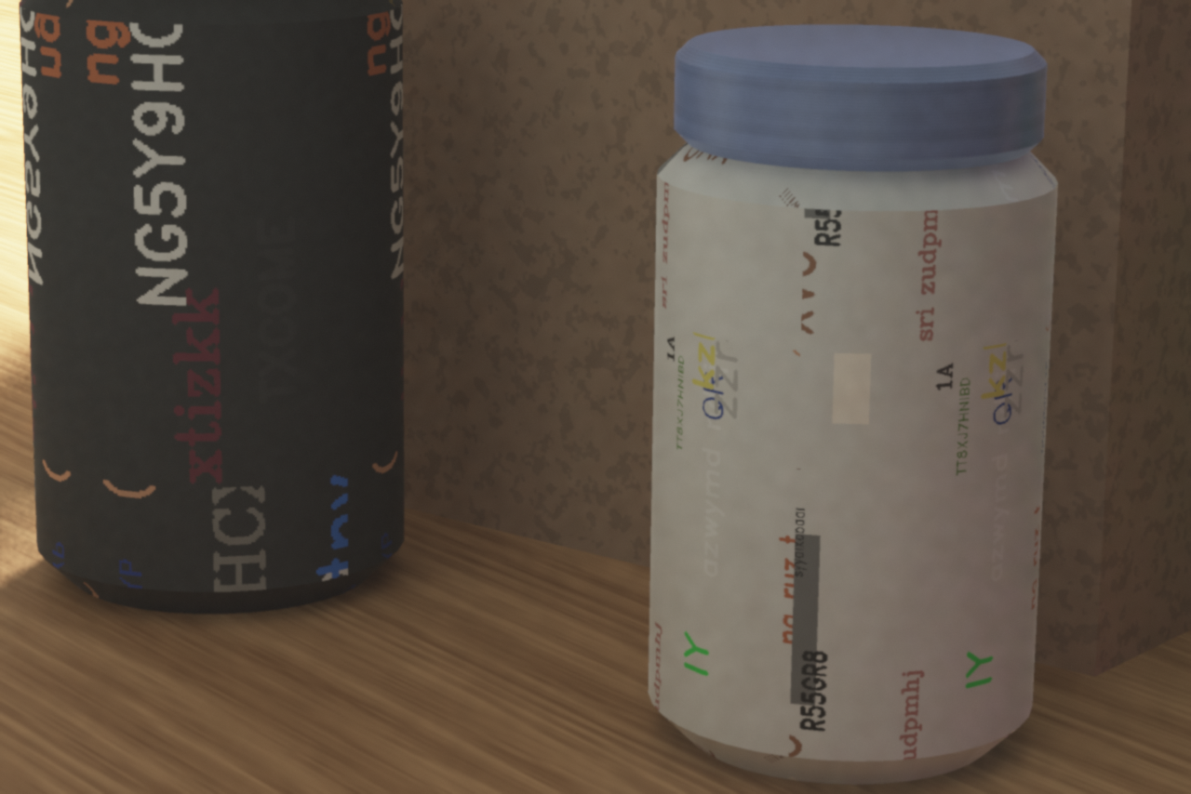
The camera sees the spot at (398,417) at a depth of 55.0 cm.
The jar near (850,398) has a depth from the camera of 43.8 cm.
Looking through the camera, the spot at (176,479) is about 52.4 cm away.
The distance between the lens and the spot at (320,177) is 51.9 cm.
The depth at the spot at (732,494) is 44.8 cm.
The spot at (263,19) sits deeper in the scene than the spot at (788,94), by 7.5 cm.
The distance between the lens and the spot at (988,263) is 43.9 cm.
The estimated distance from the jar near (850,398) to the spot at (263,19) is 13.2 cm.
